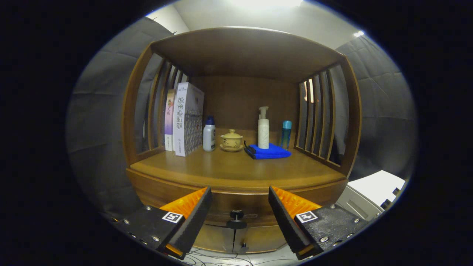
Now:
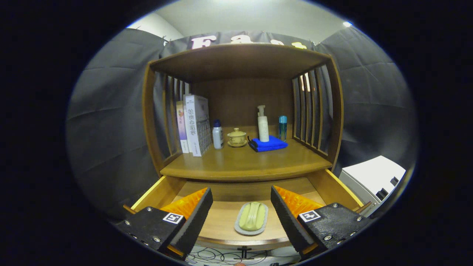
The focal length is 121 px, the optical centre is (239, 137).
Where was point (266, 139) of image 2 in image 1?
[266, 146]
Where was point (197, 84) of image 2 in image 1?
[196, 78]
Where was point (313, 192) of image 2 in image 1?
hidden
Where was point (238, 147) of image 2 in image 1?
[232, 152]
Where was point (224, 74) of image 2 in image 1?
[227, 68]
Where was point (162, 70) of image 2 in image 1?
[161, 53]
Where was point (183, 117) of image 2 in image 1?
[172, 107]
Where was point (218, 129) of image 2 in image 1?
[211, 127]
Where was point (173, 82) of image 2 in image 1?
[169, 69]
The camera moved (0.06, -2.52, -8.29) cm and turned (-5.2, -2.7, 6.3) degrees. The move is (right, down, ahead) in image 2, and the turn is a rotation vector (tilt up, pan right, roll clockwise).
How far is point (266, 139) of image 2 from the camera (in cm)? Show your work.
In image 1: (266, 146)
Lens distortion: small
Corrected for the turn = (266, 146) rotated by (5.2, 2.7, -6.3) degrees = (272, 132)
Disparity in y = 132 - 139 = -7 px, too small to triangulate
Depth ~ 52.3 cm
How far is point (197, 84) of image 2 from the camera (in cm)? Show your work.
In image 1: (196, 78)
Lens distortion: too large to triangulate
Depth ~ 55.8 cm
